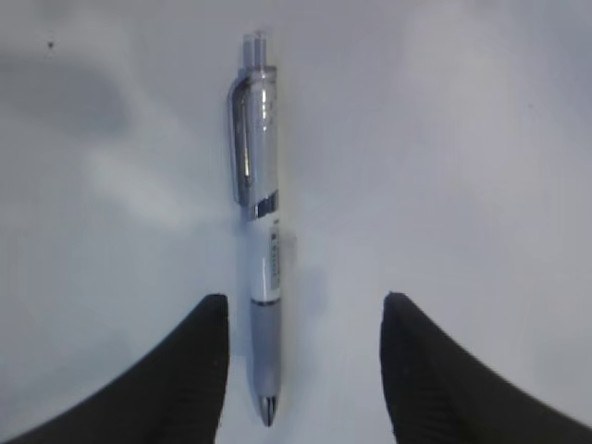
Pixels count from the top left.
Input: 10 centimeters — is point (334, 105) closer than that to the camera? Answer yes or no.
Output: no
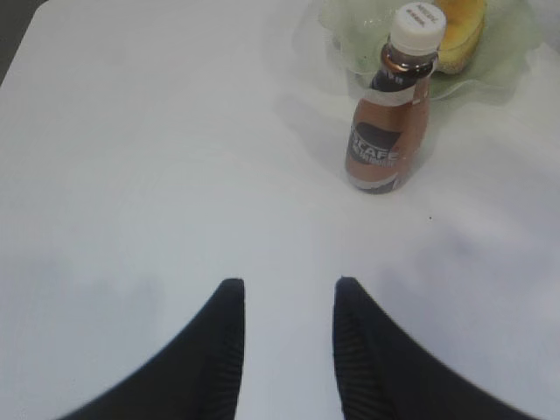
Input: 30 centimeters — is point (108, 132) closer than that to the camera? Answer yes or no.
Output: no
